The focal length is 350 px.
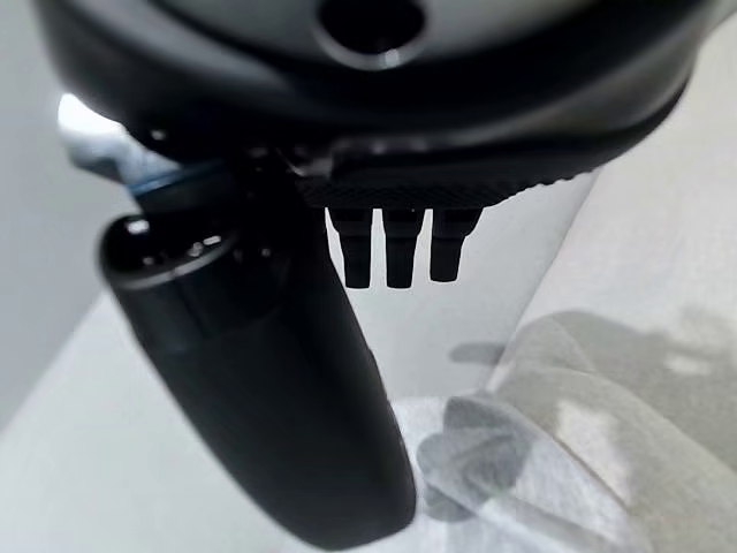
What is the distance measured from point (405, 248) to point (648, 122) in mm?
92

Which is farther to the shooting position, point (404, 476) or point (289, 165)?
point (404, 476)

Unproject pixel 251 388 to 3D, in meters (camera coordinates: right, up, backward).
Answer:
(-0.022, -0.019, -0.067)

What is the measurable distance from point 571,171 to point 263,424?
0.085 meters

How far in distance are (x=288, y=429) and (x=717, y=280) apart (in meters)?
0.301

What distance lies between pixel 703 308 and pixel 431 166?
0.890 feet

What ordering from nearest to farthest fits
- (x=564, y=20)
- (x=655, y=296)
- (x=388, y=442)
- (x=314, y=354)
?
(x=564, y=20) < (x=314, y=354) < (x=388, y=442) < (x=655, y=296)

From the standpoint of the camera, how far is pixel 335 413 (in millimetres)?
76

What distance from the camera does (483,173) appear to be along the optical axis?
70 mm

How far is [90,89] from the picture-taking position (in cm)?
5.2

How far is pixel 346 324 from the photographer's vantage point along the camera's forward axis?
7.5 cm

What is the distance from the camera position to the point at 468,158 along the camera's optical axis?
0.065 m

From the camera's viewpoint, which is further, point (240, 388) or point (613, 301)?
point (613, 301)

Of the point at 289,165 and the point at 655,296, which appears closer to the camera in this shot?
the point at 289,165

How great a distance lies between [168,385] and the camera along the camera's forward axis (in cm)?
6.7

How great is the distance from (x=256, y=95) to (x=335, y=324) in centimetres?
4.2

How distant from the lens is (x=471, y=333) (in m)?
0.321

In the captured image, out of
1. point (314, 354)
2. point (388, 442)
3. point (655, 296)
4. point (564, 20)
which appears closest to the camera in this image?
point (564, 20)

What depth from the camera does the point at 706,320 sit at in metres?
0.226

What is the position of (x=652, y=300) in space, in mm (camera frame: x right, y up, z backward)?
(205, -8, -251)

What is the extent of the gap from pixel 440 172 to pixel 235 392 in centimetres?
5.8

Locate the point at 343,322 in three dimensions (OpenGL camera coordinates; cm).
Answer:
(-0.5, -0.7, -7.4)

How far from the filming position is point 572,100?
0.058 meters
